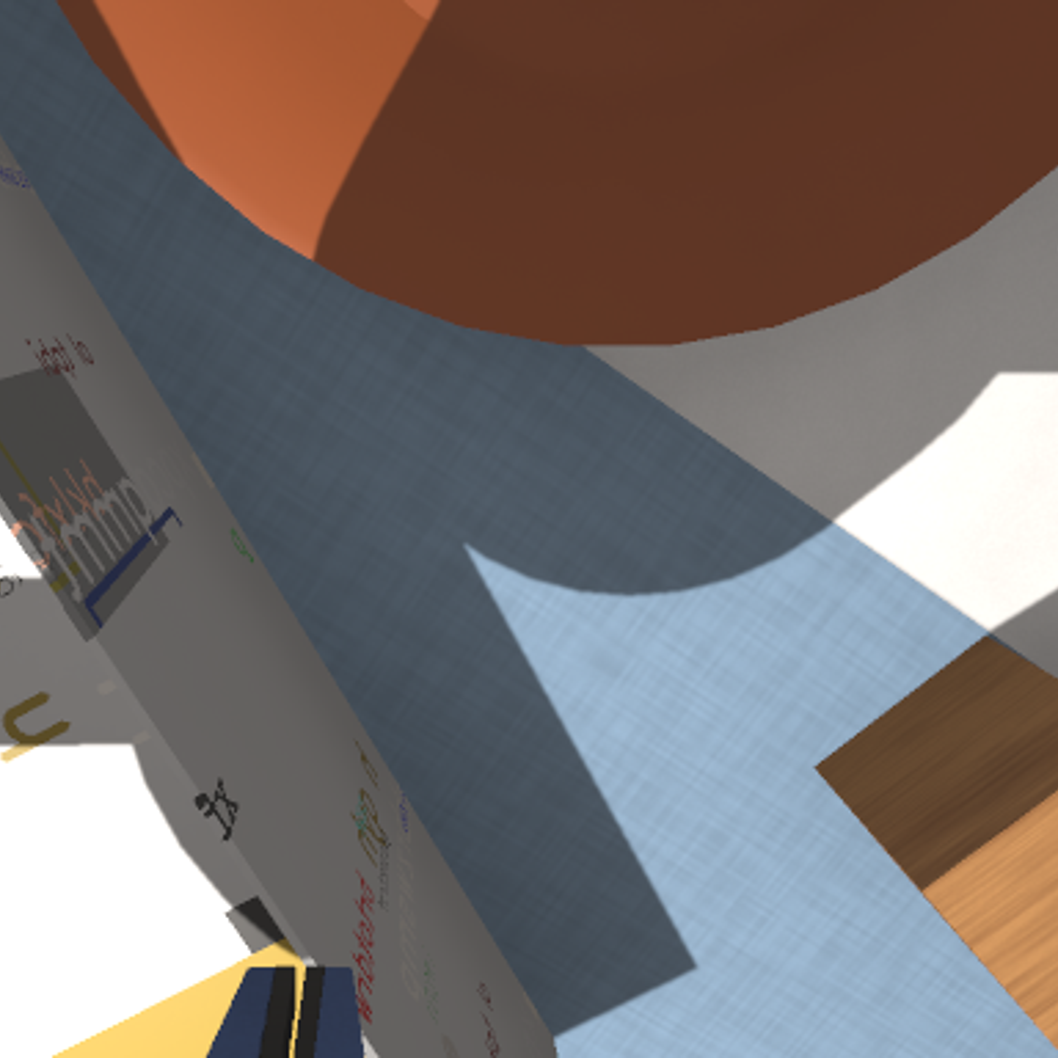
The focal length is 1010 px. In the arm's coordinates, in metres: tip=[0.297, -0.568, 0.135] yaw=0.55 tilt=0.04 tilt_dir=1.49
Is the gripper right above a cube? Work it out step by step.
Cube: at (1012, 827)
Where the gripper would land: (337, 668)
Error right in the image ≈ 0.109 m
Error up in the image ≈ -0.009 m
Image right, in the arm's axes = (cos(yaw), sin(yaw)) = (cos(0.55), sin(0.55)) = (0.853, 0.523)
Image up, in the arm's axes = (-sin(yaw), cos(yaw)) = (-0.523, 0.853)
Move = error right × image right + error up × image up = 0.109 × (0.853, 0.523) + (-0.009) × (-0.523, 0.853) = (0.098, 0.049) m
New position = tip + move = (0.297, -0.568) + (0.098, 0.049) = (0.395, -0.519) m
Length of the move = √(0.098² + 0.049²) = 0.110 m
Lined up (within 0.02 m)? 0.110 ≥ 0.02, so no
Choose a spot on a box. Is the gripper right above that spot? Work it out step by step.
Box: at (26, 615)
Where the gripper would land: (337, 668)
Error right in the image ≈ -0.028 m
Error up in the image ≈ 0.038 m
Image right, in the arm's axes = (cos(yaw), sin(yaw)) = (cos(0.55), sin(0.55)) = (0.853, 0.523)
Image up, in the arm's axes = (-sin(yaw), cos(yaw)) = (-0.523, 0.853)
Move = error right × image right + error up × image up = -0.028 × (0.853, 0.523) + 0.038 × (-0.523, 0.853) = (-0.044, 0.018) m
New position = tip + move = (0.297, -0.568) + (-0.044, 0.018) = (0.253, -0.550) m
Length of the move = √((-0.044)² + 0.018²) = 0.048 m
Lined up (within 0.02 m)? 0.048 ≥ 0.02, so no
